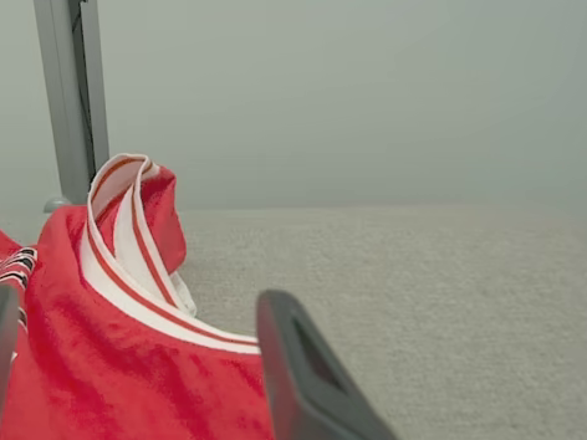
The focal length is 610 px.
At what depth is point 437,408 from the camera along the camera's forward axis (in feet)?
0.91

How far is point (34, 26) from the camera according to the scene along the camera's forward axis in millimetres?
624

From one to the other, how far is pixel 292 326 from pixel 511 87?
685 millimetres

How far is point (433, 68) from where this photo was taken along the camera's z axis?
707mm

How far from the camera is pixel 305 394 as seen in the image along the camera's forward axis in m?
0.09

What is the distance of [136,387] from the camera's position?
0.774 ft

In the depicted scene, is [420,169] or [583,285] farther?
[420,169]

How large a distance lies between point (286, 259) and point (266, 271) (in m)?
0.02

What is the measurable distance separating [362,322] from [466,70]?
0.46m

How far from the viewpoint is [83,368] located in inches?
9.28

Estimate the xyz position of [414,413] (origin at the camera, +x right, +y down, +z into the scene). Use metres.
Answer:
(0.050, 0.082, 0.271)

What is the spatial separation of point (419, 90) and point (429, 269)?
37.4 centimetres

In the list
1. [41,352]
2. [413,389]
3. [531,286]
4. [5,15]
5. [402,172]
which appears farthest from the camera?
[402,172]

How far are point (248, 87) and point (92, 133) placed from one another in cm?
18.7

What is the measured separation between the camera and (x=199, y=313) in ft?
1.04

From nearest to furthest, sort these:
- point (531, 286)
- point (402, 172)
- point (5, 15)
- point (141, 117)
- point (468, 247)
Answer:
point (531, 286) → point (468, 247) → point (5, 15) → point (141, 117) → point (402, 172)

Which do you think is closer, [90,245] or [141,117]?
[90,245]

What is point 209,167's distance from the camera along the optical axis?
0.72m

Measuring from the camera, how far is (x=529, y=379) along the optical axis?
0.30 metres

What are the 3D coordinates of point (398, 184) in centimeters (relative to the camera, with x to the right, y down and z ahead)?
(11.7, -4.1, 76.5)

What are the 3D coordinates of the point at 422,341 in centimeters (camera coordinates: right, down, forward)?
(6.1, 6.0, 31.7)

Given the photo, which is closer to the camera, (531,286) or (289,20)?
(531,286)

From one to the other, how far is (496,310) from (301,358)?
0.28 metres
